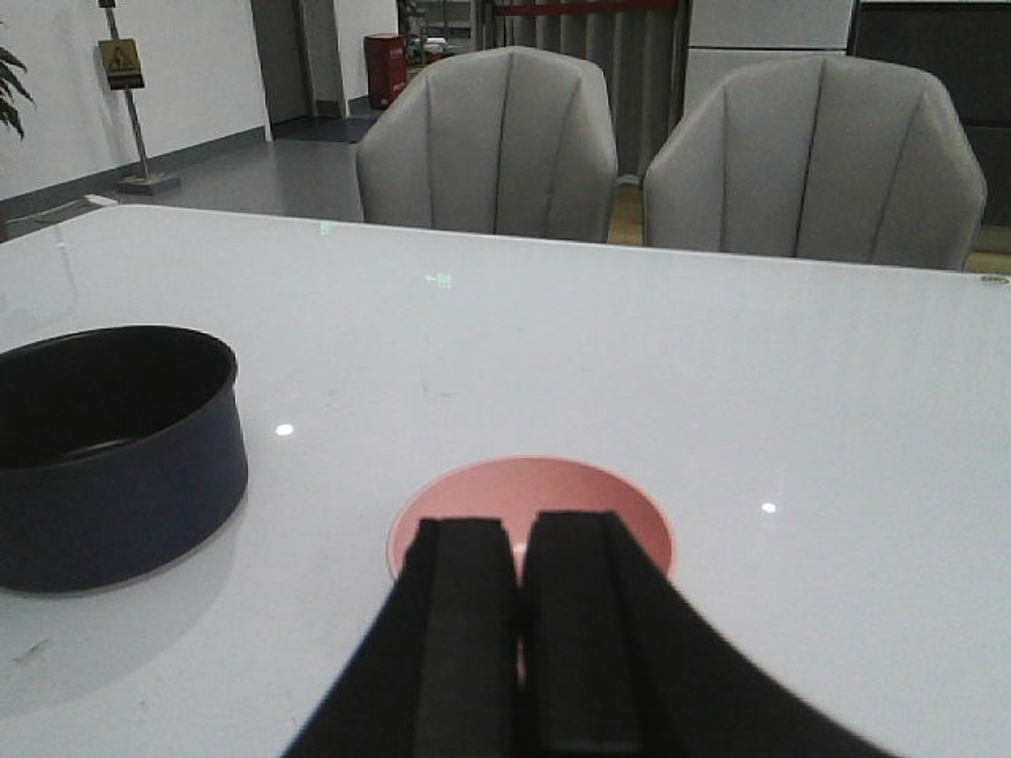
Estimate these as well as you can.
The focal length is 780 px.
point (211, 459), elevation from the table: 5.4 cm.
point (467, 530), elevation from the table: 22.8 cm.
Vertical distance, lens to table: 29.8 cm.
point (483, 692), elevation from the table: 23.3 cm.
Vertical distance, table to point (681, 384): 0.0 cm.
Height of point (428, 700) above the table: 23.3 cm.
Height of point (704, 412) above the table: 0.0 cm.
